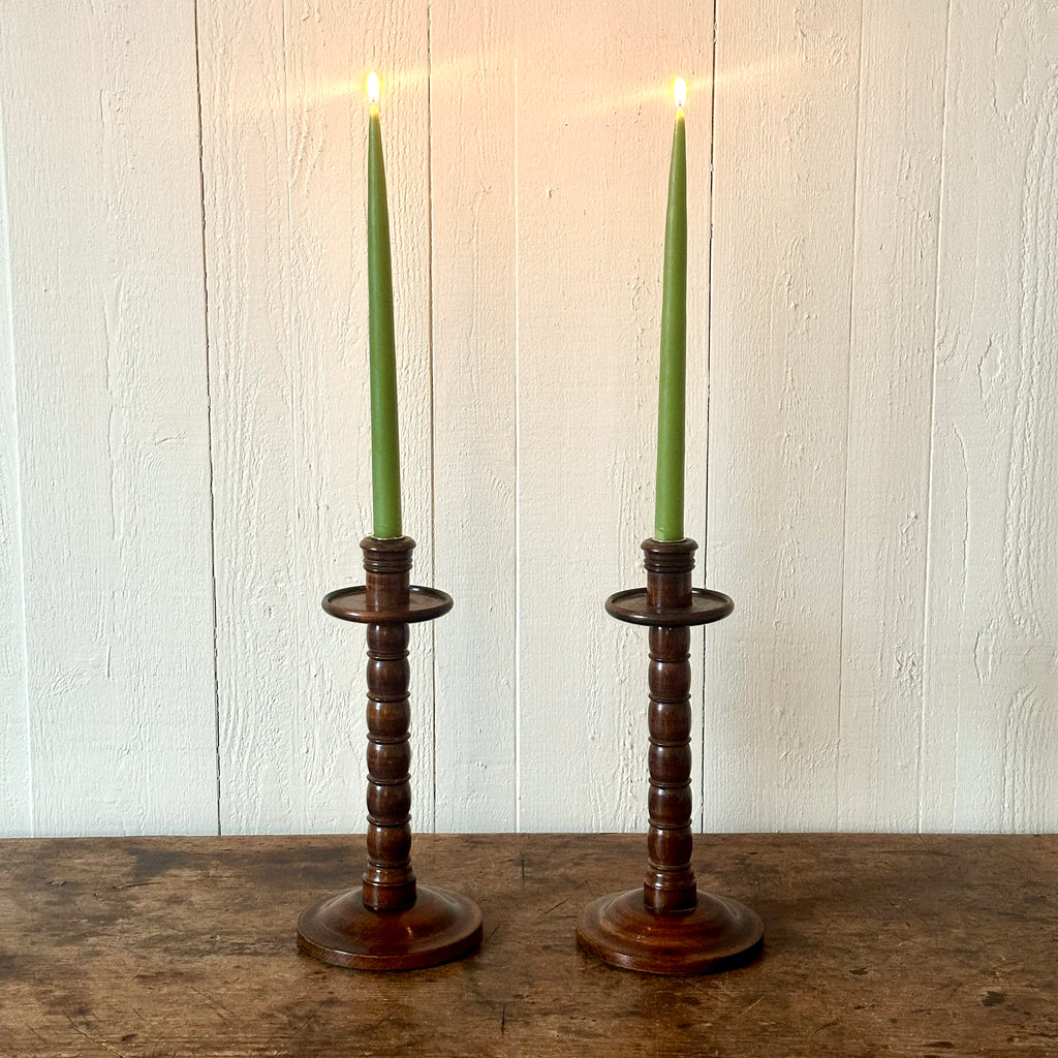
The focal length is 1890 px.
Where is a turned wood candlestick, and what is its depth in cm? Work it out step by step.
Position in the image: (668, 876)
Edge pixels: (668, 542), (672, 971)
Apparent span = √((672 - 668)² + (971 - 542)²) = 429 px
Actual span ≈ 29.0 cm
Depth = focal length · actual span / apparent span = 1890 · 29.0 / 429 = 127.8 cm
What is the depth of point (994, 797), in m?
1.503
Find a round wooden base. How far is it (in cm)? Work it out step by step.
Position in the image: (391, 930)
Edge pixels: (298, 934), (479, 928)
Apparent span = √((479 - 298)² + (934 - 928)²) = 181 px
Actual span ≈ 12.2 cm
Depth = focal length · actual span / apparent span = 1890 · 12.2 / 181 = 127.4 cm
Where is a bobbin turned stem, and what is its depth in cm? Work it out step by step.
Position in the image: (671, 734)
Edge pixels: (667, 911), (671, 542)
Apparent span = √((671 - 667)² + (911 - 542)²) = 369 px
Actual span ≈ 24.9 cm
Depth = focal length · actual span / apparent span = 1890 · 24.9 / 369 = 127.5 cm
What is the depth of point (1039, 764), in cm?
150.0
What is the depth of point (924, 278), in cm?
144.9
